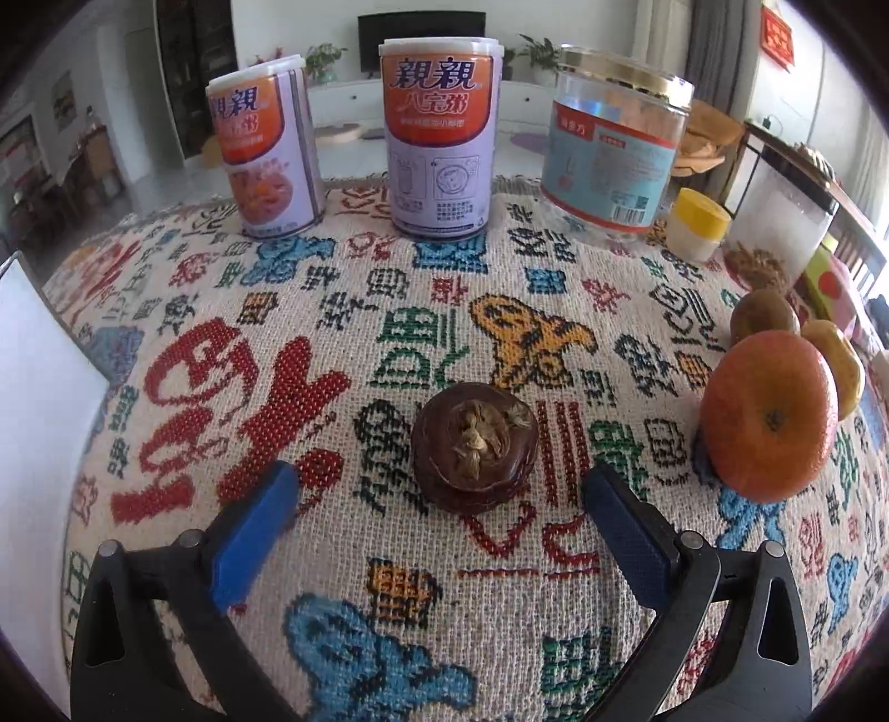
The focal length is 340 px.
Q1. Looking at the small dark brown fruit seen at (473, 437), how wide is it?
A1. 3.8 centimetres

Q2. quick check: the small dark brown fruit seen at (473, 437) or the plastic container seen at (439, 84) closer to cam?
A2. the small dark brown fruit

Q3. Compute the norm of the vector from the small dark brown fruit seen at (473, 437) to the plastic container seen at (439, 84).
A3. 15.1 centimetres

